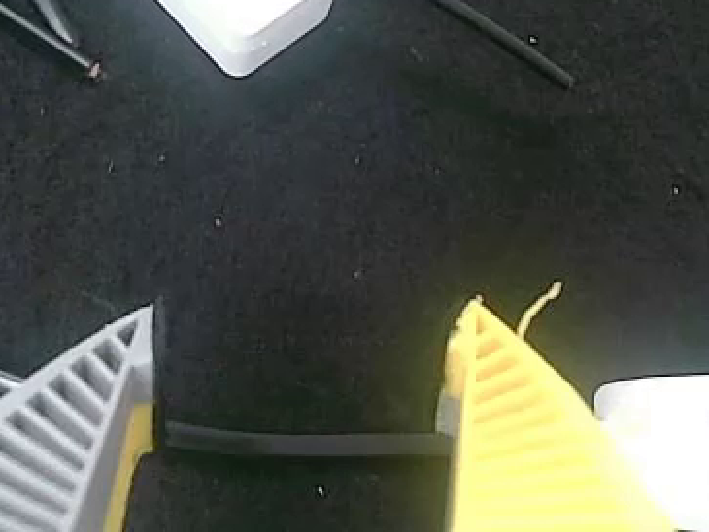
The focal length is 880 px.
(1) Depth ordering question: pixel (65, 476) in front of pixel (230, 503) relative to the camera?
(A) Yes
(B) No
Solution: A
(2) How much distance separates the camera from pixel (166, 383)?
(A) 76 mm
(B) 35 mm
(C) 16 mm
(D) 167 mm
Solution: D
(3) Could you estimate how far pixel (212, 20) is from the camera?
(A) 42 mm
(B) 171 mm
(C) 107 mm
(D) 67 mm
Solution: B
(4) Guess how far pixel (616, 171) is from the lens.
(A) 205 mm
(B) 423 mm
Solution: A
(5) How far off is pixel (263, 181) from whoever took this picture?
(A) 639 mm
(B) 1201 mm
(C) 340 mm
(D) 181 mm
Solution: D
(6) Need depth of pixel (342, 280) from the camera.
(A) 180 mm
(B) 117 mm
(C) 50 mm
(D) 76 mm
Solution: A
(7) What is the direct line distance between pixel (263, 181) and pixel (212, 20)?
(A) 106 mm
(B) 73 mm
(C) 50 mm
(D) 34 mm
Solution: D
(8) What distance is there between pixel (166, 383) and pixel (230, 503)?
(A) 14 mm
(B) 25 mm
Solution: B
